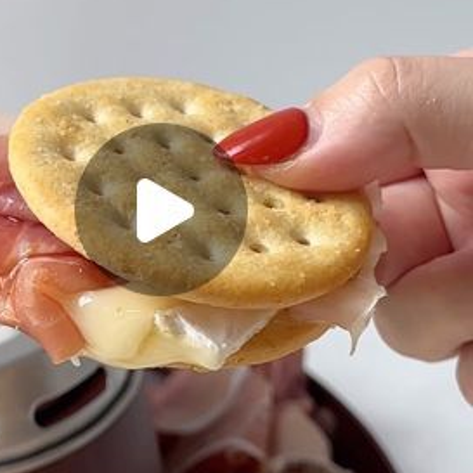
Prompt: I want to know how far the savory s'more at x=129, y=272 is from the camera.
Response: Approximately 32.8 centimetres.

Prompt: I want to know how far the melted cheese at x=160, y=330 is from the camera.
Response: Approximately 33.1 centimetres.

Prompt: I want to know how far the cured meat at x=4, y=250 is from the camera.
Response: Approximately 34.6 centimetres.

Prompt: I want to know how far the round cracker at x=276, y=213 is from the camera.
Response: Approximately 34.7 centimetres.

